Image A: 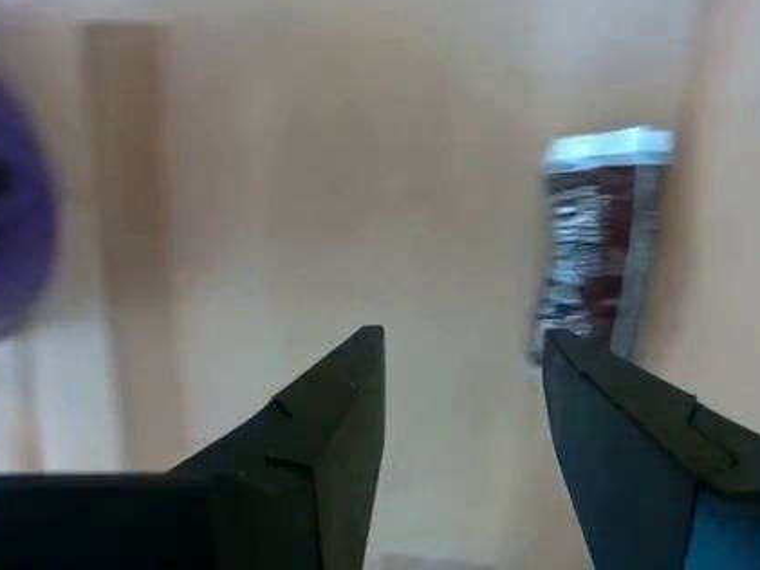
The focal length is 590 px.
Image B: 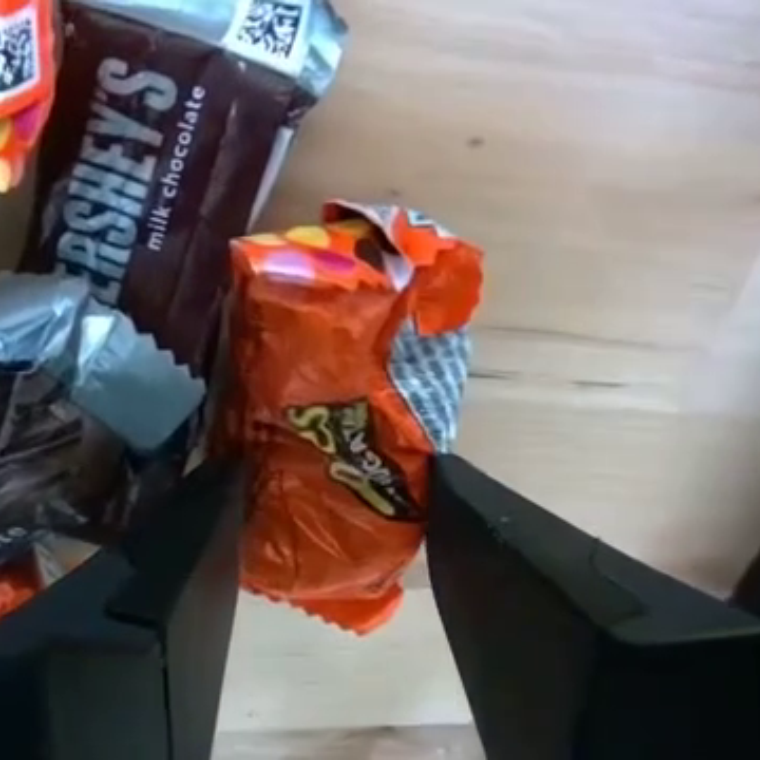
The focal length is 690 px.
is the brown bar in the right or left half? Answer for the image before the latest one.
right
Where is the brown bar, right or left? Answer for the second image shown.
left
